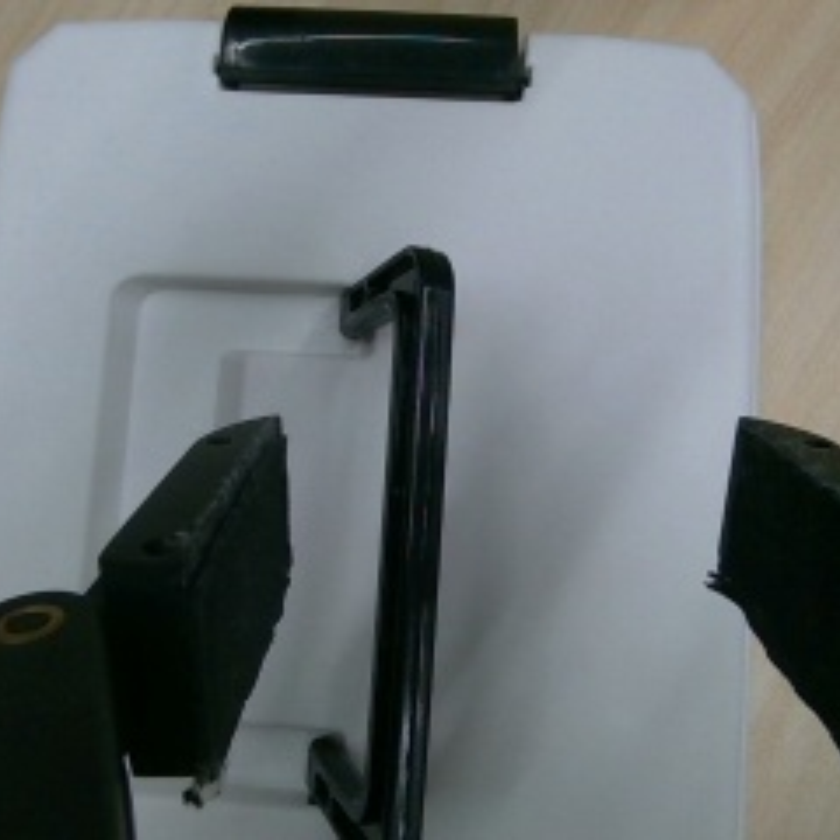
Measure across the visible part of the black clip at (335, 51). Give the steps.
Physical size ≈ 6.8 cm
Opposite edges: (222, 47), (527, 59)
Apparent size = √((527 - 222)² + (59 - 47)²) = 305 px
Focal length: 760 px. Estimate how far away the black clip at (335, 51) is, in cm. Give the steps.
Depth = focal length · physical size / apparent size = 760 · 6.8 / 305 = 16.9 cm
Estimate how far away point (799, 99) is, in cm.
19.5
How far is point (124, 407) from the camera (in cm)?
16.9
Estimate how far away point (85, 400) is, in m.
0.167
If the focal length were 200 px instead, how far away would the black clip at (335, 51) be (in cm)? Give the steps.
Depth = focal length · physical size / apparent size = 200 · 6.8 / 305 = 4.5 cm
